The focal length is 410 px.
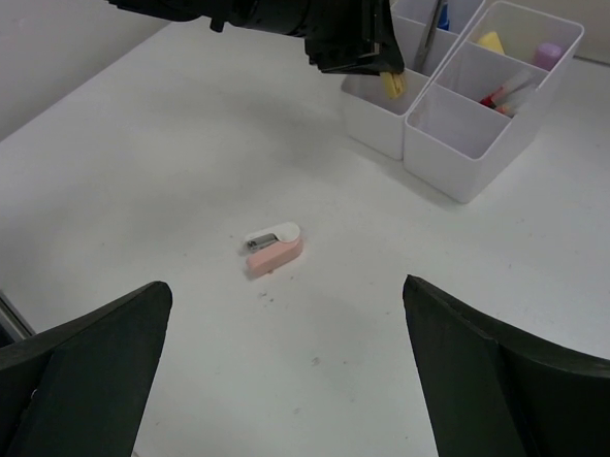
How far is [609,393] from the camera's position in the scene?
0.161ft

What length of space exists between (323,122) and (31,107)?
517mm

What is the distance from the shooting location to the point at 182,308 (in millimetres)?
427

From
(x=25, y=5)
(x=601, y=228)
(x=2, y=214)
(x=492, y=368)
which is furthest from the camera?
(x=25, y=5)

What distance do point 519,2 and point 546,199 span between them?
1.054 ft

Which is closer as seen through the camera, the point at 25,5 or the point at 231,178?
the point at 231,178

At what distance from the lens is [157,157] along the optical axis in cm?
56.6

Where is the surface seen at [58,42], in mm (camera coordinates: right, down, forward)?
(-416, -313, 681)

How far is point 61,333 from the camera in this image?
0.304ft

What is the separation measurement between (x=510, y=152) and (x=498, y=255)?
11.8cm

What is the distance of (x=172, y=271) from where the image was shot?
17.93 inches

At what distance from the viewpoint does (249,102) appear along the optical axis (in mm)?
605

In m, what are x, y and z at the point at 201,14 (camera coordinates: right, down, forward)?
(-0.071, -0.147, 0.281)

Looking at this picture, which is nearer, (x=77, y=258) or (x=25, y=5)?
(x=77, y=258)

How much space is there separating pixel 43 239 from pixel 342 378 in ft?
1.35

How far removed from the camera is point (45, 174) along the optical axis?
58.1cm

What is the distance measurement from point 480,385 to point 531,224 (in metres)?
0.40

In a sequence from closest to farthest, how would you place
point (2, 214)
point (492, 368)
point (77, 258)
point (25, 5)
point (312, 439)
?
point (492, 368) → point (312, 439) → point (77, 258) → point (2, 214) → point (25, 5)

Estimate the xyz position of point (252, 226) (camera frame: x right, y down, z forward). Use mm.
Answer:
(-61, -2, 475)

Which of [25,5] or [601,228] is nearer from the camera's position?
[601,228]

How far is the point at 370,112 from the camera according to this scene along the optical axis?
471 mm

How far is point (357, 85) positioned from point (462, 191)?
184mm

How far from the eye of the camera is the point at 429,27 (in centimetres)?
44.9
